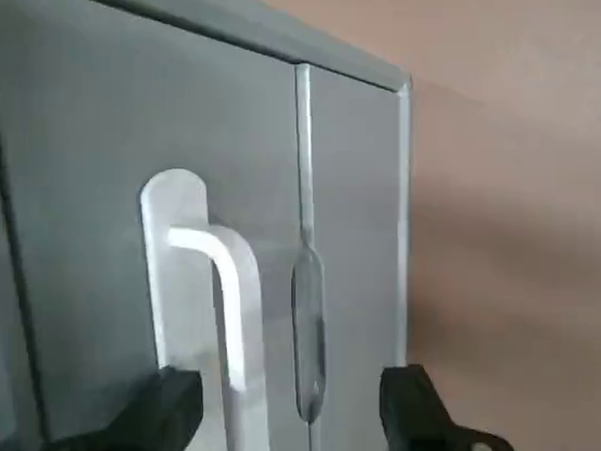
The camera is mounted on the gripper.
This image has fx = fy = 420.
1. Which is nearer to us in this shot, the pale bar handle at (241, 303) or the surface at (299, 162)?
The pale bar handle at (241, 303).
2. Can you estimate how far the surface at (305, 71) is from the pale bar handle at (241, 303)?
13.8 cm.
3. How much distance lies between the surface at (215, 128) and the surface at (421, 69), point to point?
23.9 cm.
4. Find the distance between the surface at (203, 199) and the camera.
16.8 cm.
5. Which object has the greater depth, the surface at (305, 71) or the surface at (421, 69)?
The surface at (421, 69).
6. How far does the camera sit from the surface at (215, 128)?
17.7 cm.
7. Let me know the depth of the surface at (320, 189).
24.7 cm.
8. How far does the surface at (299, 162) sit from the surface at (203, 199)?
7.8 cm.
